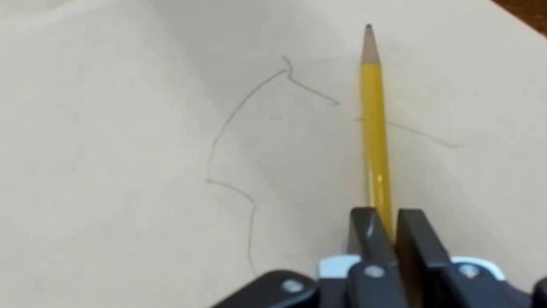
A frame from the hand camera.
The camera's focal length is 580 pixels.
foreground pick, the surface at x=340, y=220 vs the surface at x=175, y=3 = the surface at x=340, y=220
the yellow pencil seen at x=374, y=112 z-depth = 19.1cm
distance from camera to the surface at x=186, y=21 = 21.3cm
the surface at x=536, y=104 distance from viewpoint = 20.4cm
the surface at x=5, y=1 distance to camera = 21.3cm
